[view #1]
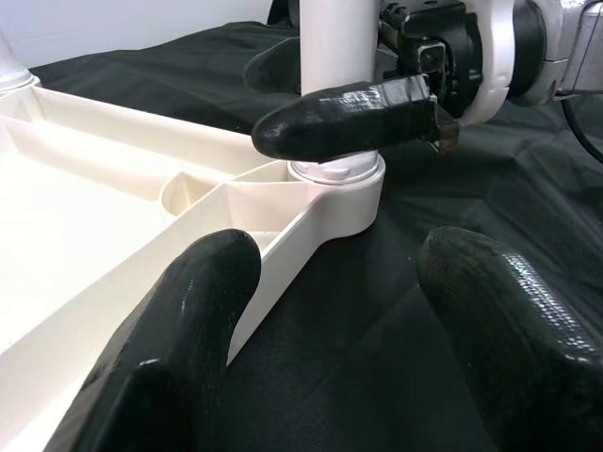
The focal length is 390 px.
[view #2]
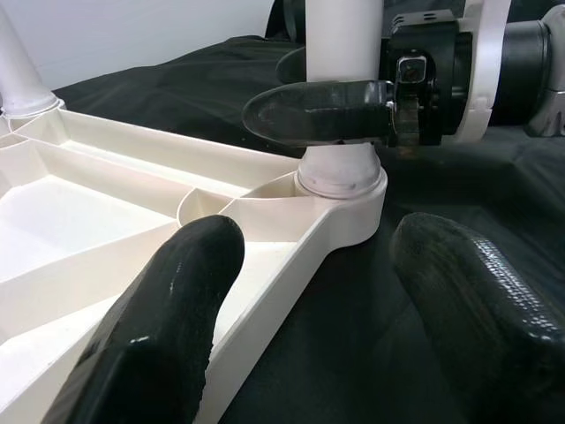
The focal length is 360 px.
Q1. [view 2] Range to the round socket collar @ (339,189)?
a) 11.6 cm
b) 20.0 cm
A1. b) 20.0 cm

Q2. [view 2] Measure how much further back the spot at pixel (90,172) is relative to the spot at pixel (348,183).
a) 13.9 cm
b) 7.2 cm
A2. b) 7.2 cm

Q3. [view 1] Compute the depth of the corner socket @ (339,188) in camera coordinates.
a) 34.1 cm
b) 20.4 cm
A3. b) 20.4 cm

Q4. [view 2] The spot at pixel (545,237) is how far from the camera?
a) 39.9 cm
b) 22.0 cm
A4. b) 22.0 cm

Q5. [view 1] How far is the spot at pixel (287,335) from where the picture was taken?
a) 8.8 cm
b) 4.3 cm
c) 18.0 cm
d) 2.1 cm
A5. c) 18.0 cm

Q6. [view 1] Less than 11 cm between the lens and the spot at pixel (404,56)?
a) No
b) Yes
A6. a) No

